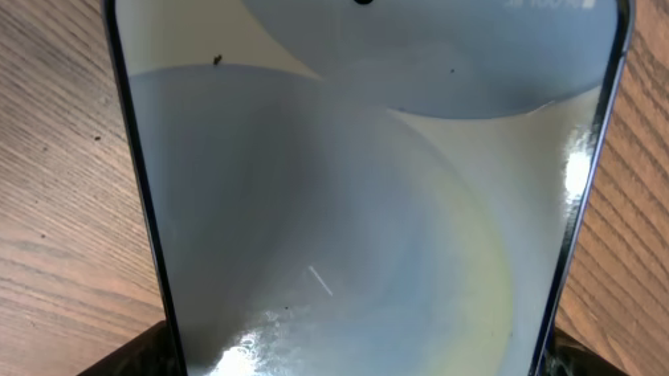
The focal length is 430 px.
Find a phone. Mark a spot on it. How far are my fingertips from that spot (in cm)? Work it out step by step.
Where the fingertips would meet: at (361, 346), depth ~ 9.5 cm
Phone: at (368, 94), depth ~ 6.3 cm
Ahead = object depth - fingertip depth = 6.3 - 9.5 = -3.2 cm
Right of the fingertips ~ 0.1 cm
Down from the fingertips ~ -4.8 cm
Straight-line distance = sqrt(ahead**2 + right**2 + down**2) = sqrt((-3.2)**2 + 0.1**2 + (-4.8)**2) = 5.8 cm
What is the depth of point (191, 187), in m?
0.070
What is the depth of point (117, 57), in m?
0.064
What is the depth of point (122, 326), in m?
0.236
